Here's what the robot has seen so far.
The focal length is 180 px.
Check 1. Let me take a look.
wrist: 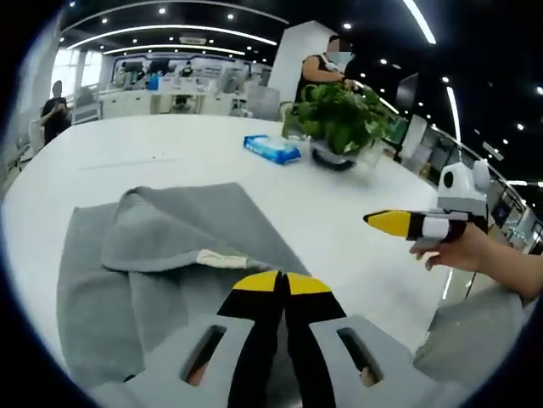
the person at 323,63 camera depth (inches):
47
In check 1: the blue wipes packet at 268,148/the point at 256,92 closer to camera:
blue wipes packet at 268,148
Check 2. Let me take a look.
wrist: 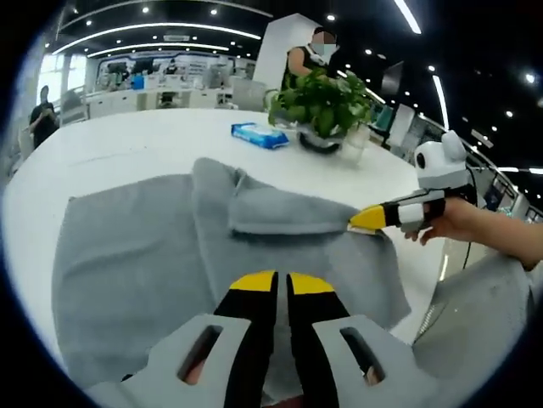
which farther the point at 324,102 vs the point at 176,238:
point at 324,102
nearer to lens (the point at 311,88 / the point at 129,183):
point at 129,183
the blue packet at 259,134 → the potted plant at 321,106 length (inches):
8
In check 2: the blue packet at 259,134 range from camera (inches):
20
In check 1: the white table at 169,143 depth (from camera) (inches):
18
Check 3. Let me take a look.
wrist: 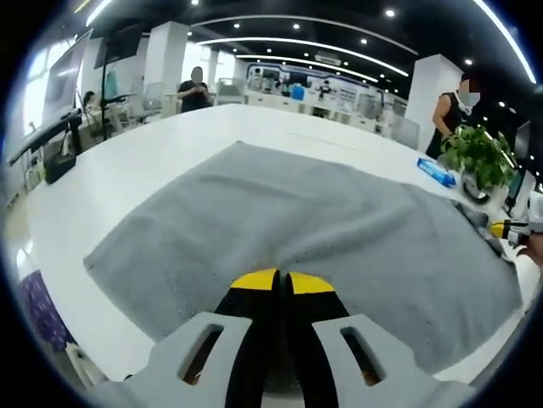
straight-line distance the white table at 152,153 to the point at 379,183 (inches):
17
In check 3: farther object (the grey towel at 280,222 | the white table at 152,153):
white table
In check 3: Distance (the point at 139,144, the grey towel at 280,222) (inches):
15
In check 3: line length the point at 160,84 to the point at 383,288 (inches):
164
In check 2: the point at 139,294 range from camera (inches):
5
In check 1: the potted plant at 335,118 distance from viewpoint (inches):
19
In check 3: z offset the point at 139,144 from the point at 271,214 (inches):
6
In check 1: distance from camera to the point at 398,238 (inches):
14
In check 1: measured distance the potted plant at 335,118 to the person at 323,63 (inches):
46
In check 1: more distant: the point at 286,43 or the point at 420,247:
point at 286,43
